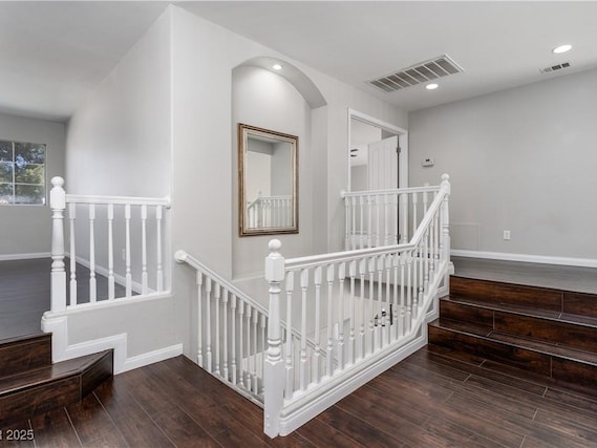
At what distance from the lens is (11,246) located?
5.66 metres

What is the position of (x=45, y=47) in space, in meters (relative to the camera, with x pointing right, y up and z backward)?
(-2.62, 1.83, -3.38)

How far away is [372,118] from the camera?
183 inches

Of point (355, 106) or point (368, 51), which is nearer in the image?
point (368, 51)

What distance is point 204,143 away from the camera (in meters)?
2.87

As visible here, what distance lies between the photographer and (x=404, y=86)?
425 centimetres

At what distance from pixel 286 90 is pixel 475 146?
2903mm

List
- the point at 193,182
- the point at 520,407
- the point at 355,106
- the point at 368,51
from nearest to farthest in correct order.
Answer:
the point at 520,407 < the point at 193,182 < the point at 368,51 < the point at 355,106

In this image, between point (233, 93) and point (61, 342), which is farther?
point (233, 93)

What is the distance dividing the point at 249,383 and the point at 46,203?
5.56 meters

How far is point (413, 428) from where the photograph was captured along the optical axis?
68.0 inches

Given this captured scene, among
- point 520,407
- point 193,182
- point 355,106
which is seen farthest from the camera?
point 355,106

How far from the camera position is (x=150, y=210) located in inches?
120

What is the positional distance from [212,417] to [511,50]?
430cm

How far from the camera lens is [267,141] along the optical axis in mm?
3752

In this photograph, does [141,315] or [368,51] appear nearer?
[141,315]

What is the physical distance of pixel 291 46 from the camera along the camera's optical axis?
3341 millimetres

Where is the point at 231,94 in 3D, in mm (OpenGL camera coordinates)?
(-676, 1310, -3225)

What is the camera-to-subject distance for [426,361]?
2.54m

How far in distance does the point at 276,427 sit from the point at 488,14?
3.57 meters

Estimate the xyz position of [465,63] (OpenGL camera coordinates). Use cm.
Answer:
(193, 186, -356)

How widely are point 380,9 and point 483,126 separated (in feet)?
8.97

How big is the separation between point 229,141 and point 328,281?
176 centimetres
